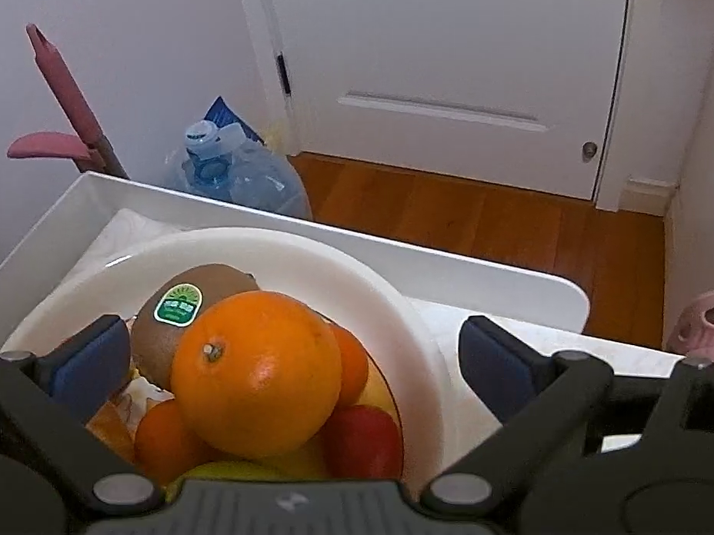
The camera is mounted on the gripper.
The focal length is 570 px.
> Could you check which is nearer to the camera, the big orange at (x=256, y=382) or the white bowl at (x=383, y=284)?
the big orange
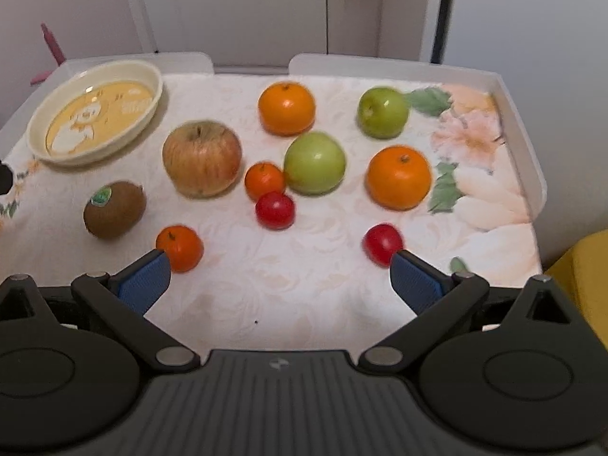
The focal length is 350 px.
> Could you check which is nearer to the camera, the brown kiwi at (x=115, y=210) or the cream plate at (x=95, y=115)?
the brown kiwi
